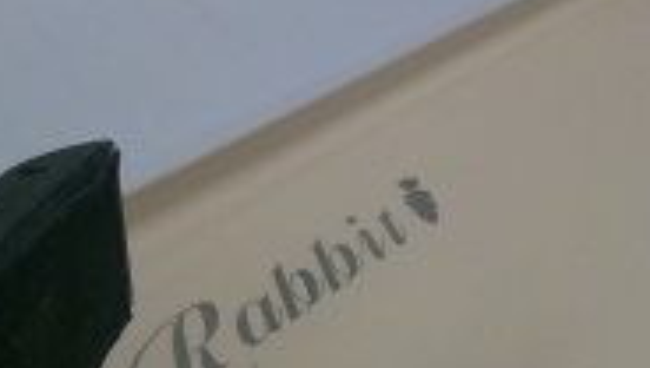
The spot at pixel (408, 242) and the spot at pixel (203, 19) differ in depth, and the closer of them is the spot at pixel (408, 242).
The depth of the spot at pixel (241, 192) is 0.225 metres.
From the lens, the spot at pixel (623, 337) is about 0.184 metres away.
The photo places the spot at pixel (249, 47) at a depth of 0.293 metres.
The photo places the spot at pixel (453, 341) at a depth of 0.185 metres.
